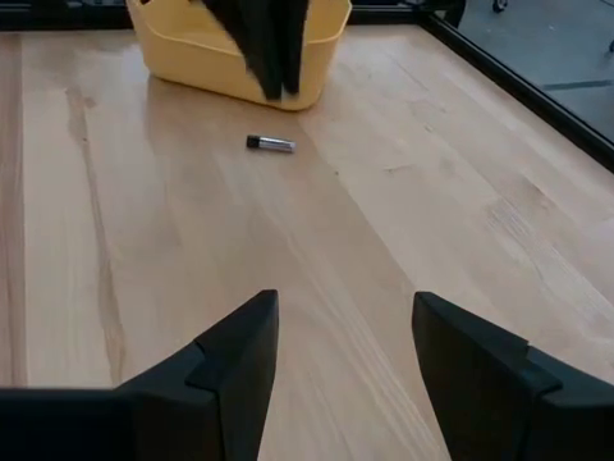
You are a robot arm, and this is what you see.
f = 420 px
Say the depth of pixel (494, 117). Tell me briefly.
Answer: Roughly 0.467 m from the viewpoint.
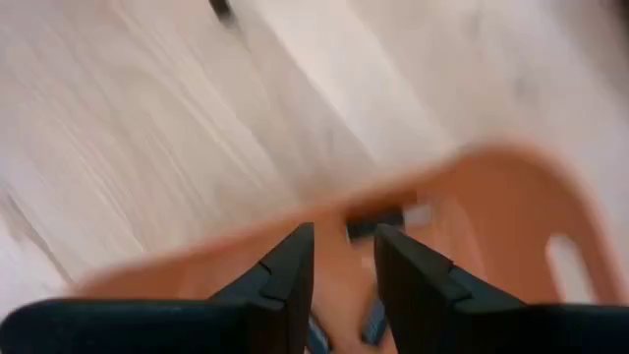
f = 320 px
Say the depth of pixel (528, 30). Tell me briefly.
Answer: Roughly 0.180 m from the viewpoint.
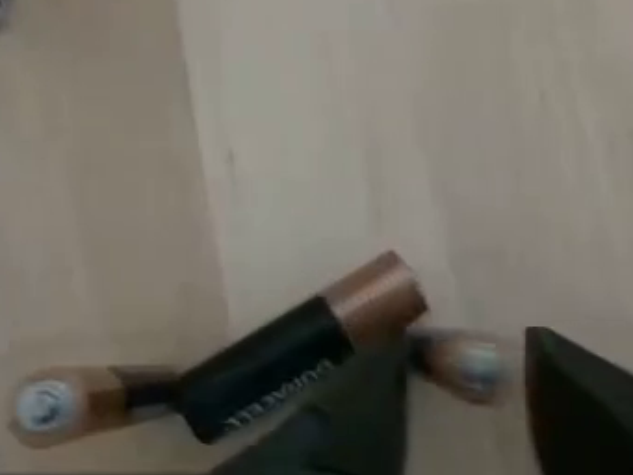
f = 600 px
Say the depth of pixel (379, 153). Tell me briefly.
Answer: Roughly 0.121 m from the viewpoint.
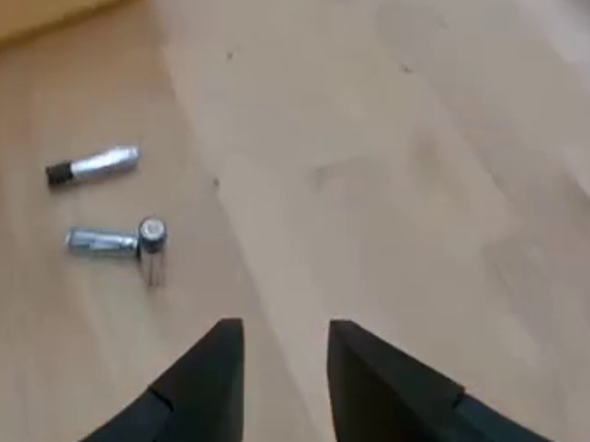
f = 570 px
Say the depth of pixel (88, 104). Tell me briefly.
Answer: Roughly 0.273 m from the viewpoint.
